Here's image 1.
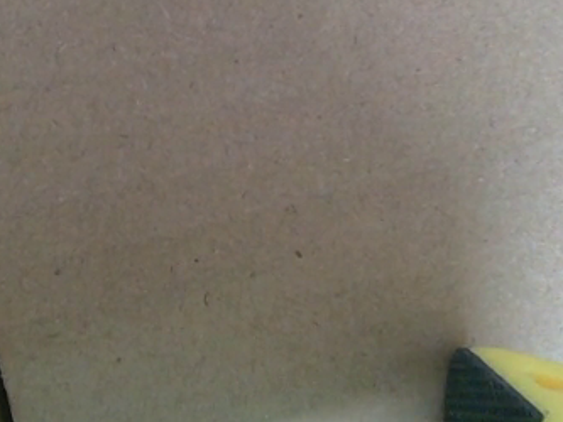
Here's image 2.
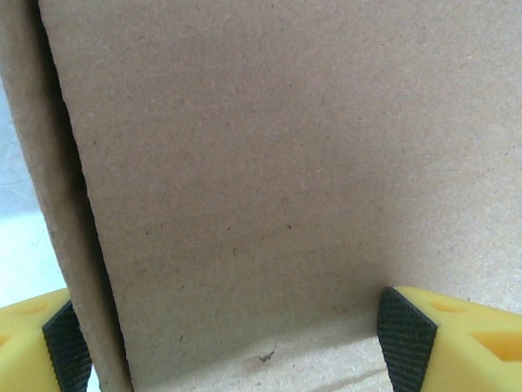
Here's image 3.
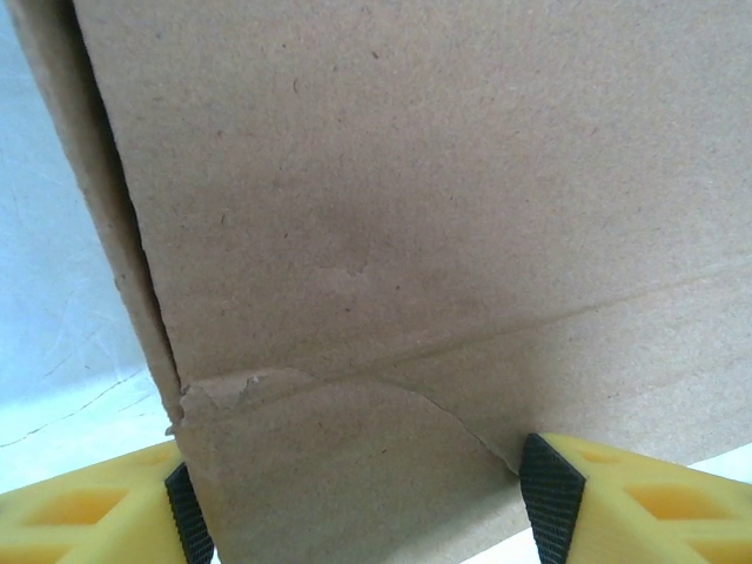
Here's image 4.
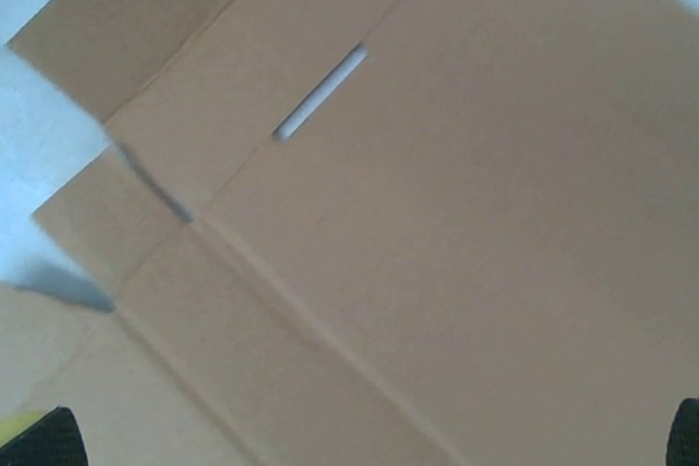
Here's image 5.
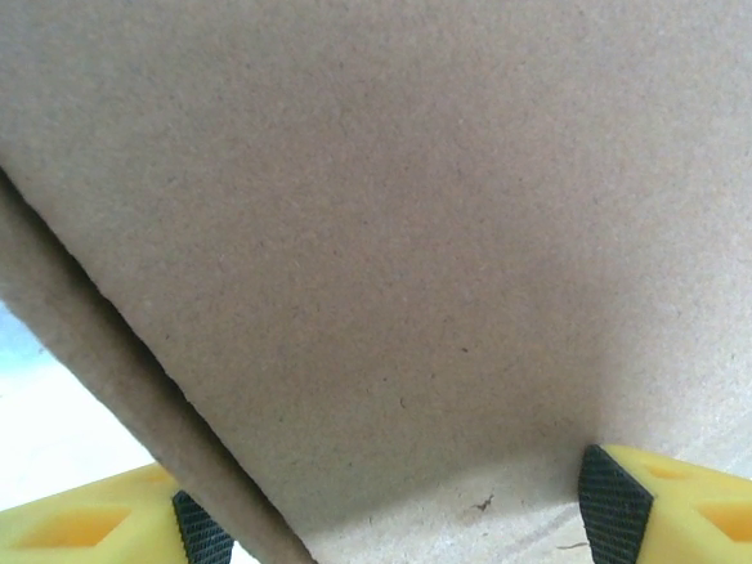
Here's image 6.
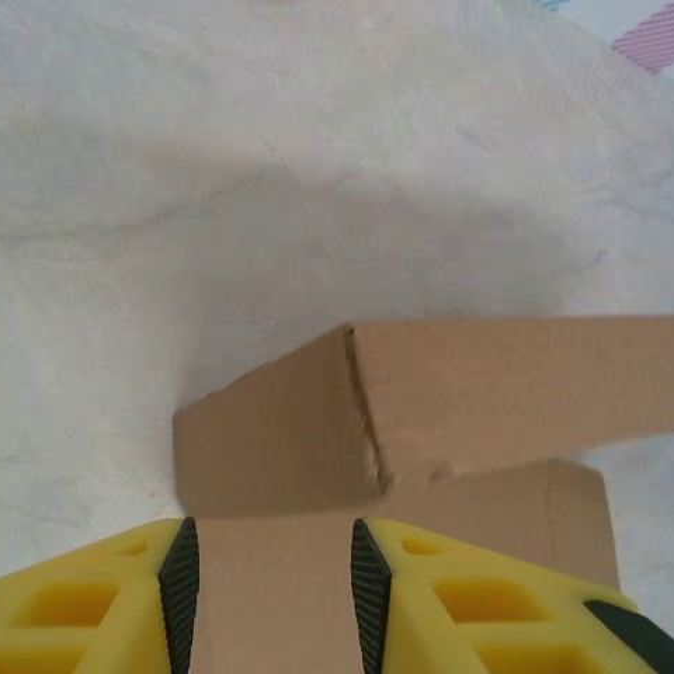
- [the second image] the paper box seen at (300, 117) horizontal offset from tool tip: 1.2 centimetres right
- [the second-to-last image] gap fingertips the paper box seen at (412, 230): 5.0 centimetres
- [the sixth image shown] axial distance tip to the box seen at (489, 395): 8.1 centimetres
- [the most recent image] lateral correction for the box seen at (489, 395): Right
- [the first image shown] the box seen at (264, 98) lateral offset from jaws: 0.6 centimetres right
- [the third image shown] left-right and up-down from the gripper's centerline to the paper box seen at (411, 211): 0.6 centimetres right / 5.1 centimetres up
